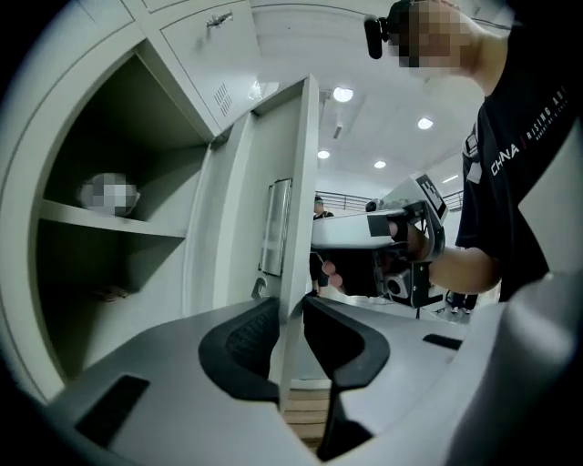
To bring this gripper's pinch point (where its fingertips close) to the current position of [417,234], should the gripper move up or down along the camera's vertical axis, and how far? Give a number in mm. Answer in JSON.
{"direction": "up", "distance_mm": 50}

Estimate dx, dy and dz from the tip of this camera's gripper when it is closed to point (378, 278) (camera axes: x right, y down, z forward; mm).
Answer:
(95, 4, 33)

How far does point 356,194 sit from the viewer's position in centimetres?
662.1

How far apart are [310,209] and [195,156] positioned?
1.051ft

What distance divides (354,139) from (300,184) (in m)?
6.16

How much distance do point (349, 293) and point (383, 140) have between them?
6.13 metres

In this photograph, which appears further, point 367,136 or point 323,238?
point 367,136

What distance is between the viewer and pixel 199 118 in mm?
191

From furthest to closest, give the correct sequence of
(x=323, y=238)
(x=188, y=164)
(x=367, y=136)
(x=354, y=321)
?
(x=367, y=136)
(x=188, y=164)
(x=323, y=238)
(x=354, y=321)

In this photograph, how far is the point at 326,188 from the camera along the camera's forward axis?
7.08 m

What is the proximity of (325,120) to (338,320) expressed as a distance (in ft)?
18.70

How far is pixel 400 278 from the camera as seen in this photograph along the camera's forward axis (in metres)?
0.11

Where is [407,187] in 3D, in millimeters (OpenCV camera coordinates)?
(128, -49, 122)

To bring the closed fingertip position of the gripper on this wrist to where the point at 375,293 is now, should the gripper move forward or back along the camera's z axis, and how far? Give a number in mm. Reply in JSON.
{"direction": "forward", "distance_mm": 34}

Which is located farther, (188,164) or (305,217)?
(188,164)

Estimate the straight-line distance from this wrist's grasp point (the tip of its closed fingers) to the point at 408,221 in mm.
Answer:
126

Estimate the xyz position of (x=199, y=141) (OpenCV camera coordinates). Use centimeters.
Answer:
(-21.5, -20.9, 25.2)

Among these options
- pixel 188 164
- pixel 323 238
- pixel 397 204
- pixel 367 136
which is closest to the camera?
pixel 323 238

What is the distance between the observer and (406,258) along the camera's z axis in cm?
12.4

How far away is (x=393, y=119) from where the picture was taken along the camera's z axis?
301.7 centimetres

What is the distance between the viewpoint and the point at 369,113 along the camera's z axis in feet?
10.41

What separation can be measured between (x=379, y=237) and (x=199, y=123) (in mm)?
349

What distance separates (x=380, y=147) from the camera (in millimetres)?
4397

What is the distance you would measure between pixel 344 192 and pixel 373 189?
145.6cm

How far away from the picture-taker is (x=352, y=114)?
135.32 inches

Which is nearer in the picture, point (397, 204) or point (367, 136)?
point (397, 204)

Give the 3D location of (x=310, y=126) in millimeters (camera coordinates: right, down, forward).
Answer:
(19, -105, 119)
